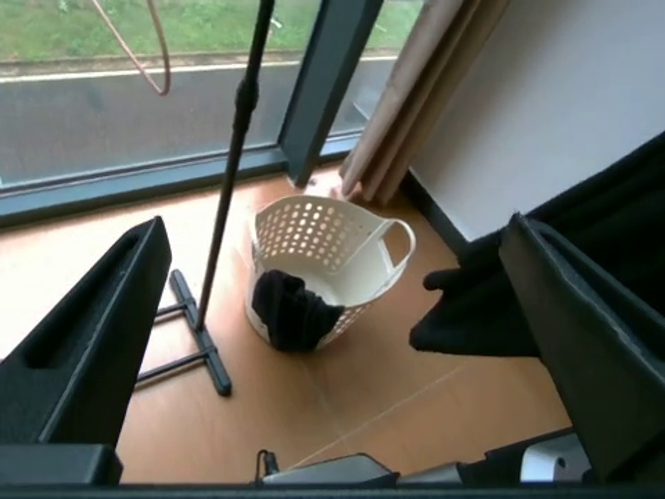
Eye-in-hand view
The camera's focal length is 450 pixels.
Input: Tell me how far into the scene the surface at (x=349, y=386) sits, measured from the camera.
A: 6.6ft
B: 4.4ft
Output: B
Input: For this image, determine the depth of the surface at (x=208, y=125).
A: 4.9ft
B: 8.0ft
Output: A
Input: Tell me the distance from the viewpoint to the surface at (x=568, y=50).
A: 2.8ft
B: 1.8ft
C: 6.7ft
D: 4.3ft
Output: D
